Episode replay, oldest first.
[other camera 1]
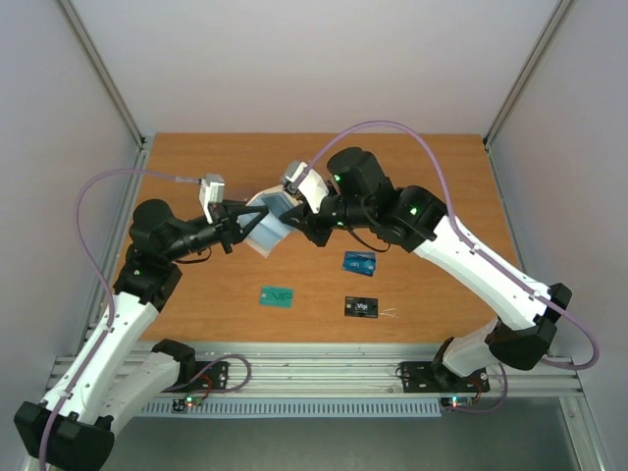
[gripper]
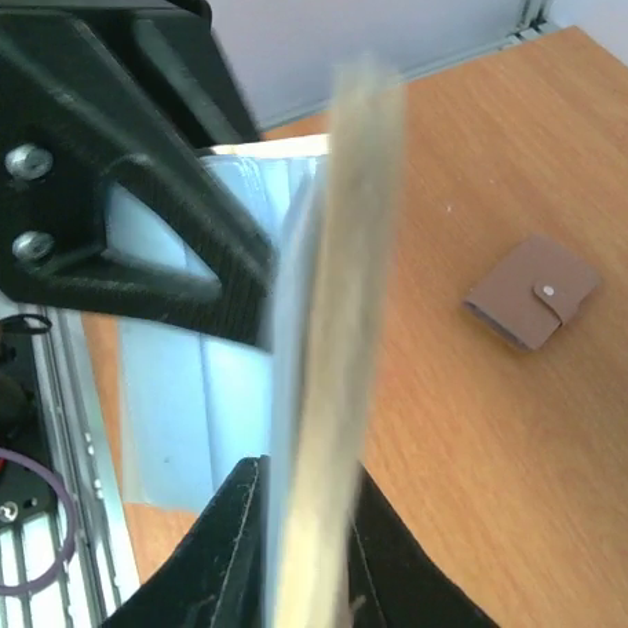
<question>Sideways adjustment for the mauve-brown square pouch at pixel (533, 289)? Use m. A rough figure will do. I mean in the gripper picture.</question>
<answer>right: 0.21 metres</answer>
